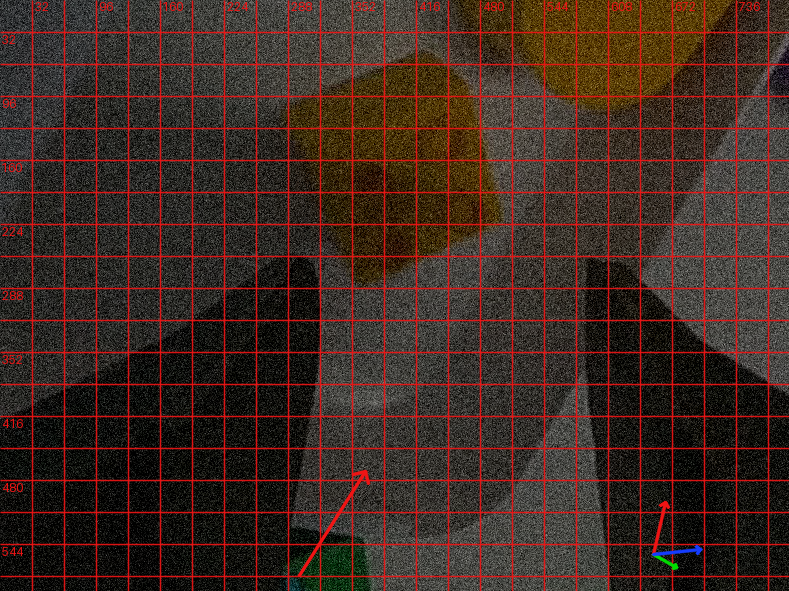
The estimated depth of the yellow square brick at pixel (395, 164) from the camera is 7.1 inches.
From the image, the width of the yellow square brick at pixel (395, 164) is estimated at 1.3 inches.
